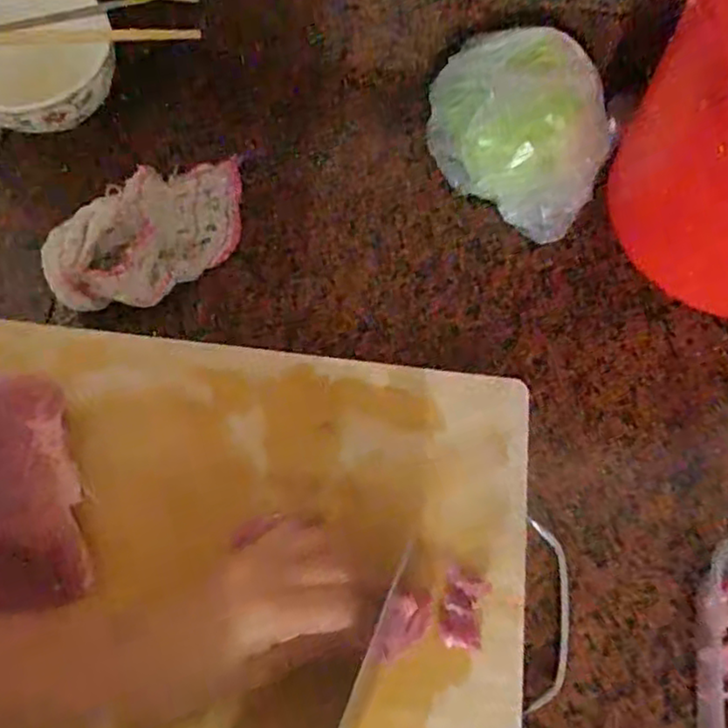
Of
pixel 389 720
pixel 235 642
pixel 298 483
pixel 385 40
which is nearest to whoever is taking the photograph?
pixel 235 642

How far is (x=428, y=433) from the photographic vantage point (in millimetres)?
422

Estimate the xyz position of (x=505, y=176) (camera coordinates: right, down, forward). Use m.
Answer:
(0.097, -0.128, 0.459)

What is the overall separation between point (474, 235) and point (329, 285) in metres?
0.113

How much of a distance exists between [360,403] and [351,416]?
0.010m

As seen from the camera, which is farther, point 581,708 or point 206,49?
point 206,49

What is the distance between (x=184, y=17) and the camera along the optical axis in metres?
0.476

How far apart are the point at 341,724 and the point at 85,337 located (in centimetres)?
28.0

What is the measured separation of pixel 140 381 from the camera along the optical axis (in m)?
0.426

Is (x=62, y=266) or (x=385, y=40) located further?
(x=385, y=40)

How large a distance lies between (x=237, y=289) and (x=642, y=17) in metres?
0.350

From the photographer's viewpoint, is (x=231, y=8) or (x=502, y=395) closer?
(x=502, y=395)

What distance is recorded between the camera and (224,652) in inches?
12.18

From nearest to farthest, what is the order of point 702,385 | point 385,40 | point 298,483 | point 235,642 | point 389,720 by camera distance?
point 235,642 < point 389,720 < point 298,483 < point 702,385 < point 385,40

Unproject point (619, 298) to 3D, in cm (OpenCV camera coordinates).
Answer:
(18.2, -4.7, 47.8)

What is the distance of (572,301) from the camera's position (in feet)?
1.568

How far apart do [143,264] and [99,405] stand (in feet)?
0.322

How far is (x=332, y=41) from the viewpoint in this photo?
0.509 metres

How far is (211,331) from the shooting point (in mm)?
458

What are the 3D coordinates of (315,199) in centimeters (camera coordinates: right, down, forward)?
(-3.7, -12.4, 50.6)

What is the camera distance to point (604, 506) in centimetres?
42.6

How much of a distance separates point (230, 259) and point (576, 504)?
28.8 centimetres

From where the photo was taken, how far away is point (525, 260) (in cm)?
48.5
